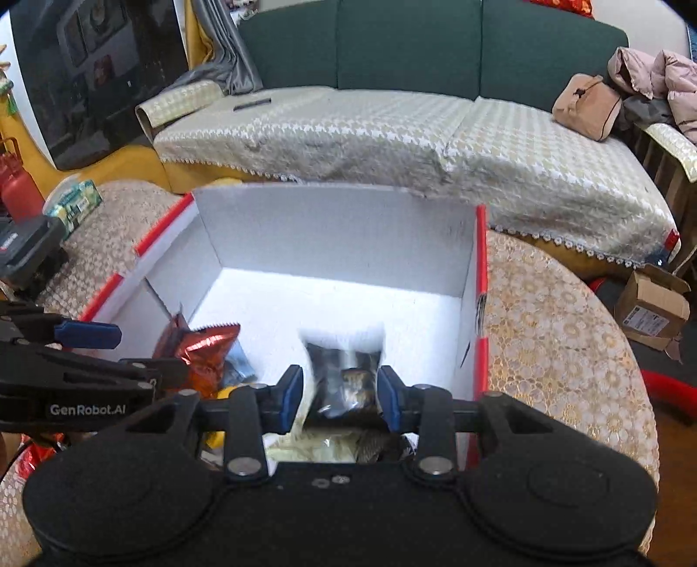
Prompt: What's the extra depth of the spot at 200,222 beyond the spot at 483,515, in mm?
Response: That's about 271 mm.

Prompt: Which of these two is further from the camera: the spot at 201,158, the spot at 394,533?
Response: The spot at 201,158 is further.

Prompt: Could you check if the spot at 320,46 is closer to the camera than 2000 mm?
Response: yes

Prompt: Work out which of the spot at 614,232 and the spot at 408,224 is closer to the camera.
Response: The nearer one is the spot at 408,224.

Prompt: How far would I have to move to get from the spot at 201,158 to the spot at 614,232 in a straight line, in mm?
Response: Somewhere around 1386 mm.

